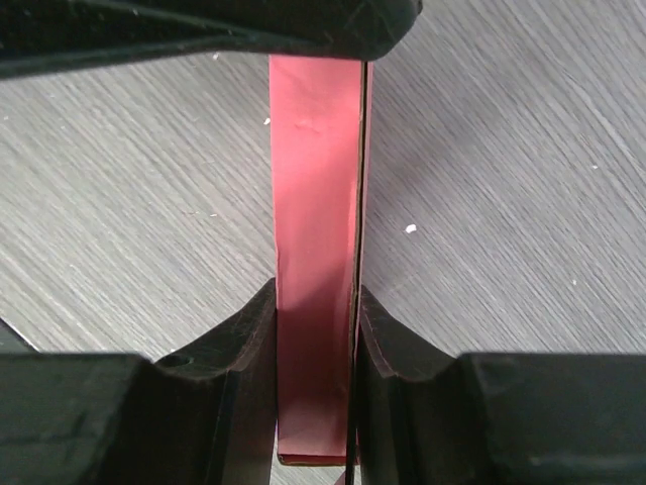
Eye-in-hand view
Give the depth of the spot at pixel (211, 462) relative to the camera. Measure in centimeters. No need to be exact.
Estimated at 6 cm.
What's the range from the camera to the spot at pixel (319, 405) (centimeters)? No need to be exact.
The spot at pixel (319, 405) sits about 11 cm away.
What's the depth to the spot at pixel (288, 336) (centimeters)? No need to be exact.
It's 11 cm away.
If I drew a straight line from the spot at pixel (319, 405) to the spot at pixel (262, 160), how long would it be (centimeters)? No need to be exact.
roughly 11 cm
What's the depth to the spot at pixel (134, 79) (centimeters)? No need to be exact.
Roughly 17 cm.
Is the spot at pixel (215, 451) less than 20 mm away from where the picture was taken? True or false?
false
